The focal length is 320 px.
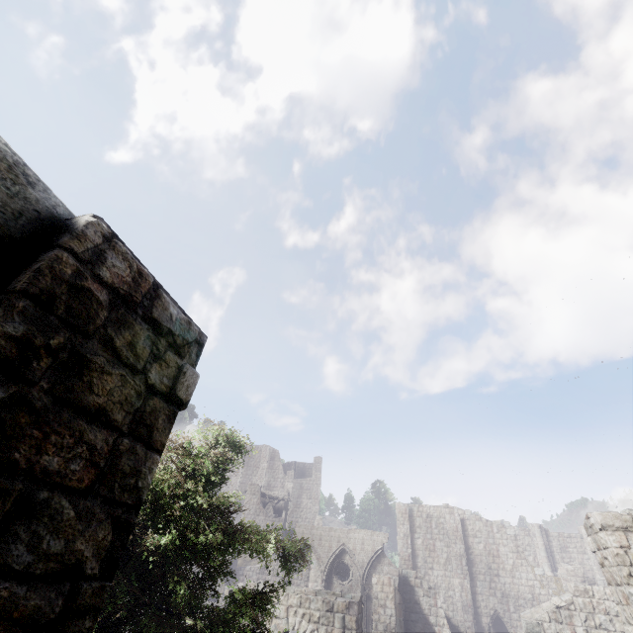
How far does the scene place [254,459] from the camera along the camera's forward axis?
191 ft

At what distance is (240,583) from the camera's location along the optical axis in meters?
31.7

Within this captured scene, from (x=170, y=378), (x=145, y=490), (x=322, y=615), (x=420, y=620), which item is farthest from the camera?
(x=420, y=620)

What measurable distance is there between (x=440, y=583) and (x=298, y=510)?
2876 centimetres

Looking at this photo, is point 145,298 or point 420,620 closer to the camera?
point 145,298

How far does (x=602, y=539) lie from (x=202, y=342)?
11574mm

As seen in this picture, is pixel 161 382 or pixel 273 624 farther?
pixel 273 624

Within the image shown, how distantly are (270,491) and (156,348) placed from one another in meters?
61.3

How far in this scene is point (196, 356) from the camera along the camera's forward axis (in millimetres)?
2623

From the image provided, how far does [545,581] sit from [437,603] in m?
13.6

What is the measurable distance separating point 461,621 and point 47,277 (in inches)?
1577

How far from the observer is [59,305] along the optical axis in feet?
5.31

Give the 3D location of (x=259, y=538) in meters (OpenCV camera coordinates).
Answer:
(-1.28, 4.98, 7.10)

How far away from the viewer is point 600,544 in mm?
8398

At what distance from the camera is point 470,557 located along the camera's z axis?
30375 millimetres

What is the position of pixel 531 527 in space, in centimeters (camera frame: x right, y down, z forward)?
(2523, 2477, 3712)

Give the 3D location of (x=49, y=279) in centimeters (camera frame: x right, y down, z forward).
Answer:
(-133, -19, 158)

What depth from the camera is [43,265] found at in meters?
1.59

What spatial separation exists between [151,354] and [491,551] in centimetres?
3989

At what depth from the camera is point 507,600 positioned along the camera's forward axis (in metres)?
27.9

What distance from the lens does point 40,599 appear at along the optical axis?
1.41 metres

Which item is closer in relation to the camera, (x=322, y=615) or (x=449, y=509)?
(x=322, y=615)

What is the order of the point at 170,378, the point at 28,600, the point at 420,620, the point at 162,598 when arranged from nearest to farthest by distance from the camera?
1. the point at 28,600
2. the point at 170,378
3. the point at 162,598
4. the point at 420,620
